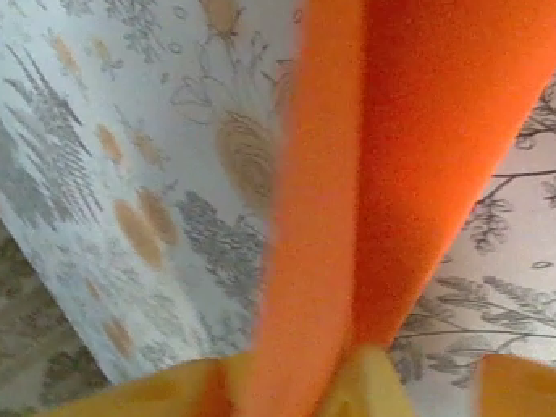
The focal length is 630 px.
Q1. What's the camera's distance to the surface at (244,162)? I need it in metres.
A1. Roughly 0.203 m

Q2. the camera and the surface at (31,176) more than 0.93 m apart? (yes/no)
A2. No

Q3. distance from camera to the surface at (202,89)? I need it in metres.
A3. Roughly 0.199 m

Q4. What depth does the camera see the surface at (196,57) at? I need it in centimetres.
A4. Roughly 19.2 cm

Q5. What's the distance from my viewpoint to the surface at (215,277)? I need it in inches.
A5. Roughly 10.9 in

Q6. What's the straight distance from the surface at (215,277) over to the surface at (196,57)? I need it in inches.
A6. Roughly 4.4 in

